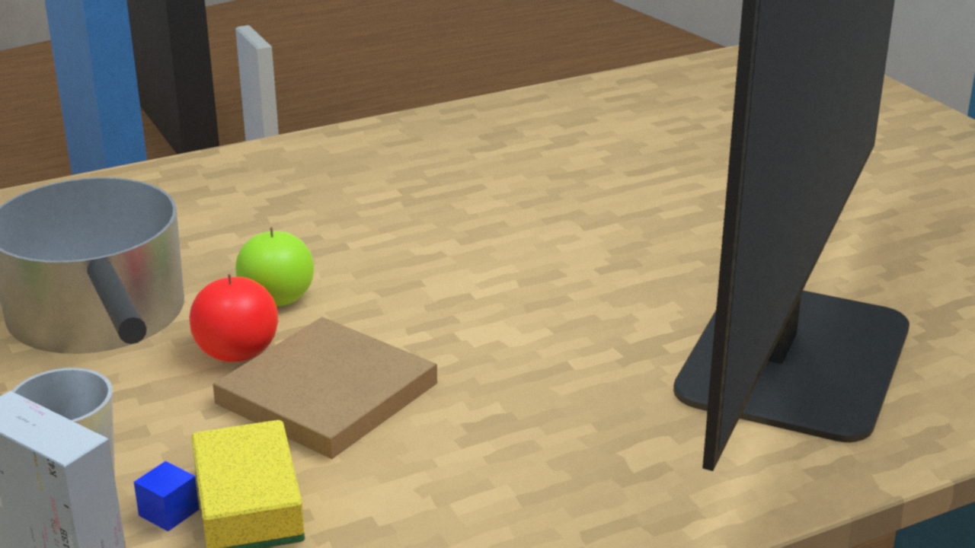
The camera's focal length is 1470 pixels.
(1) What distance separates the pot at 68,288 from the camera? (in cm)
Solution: Looks like 128 cm.
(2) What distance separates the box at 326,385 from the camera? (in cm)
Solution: Looks like 123 cm.
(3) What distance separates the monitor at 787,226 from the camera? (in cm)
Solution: Looks like 110 cm.
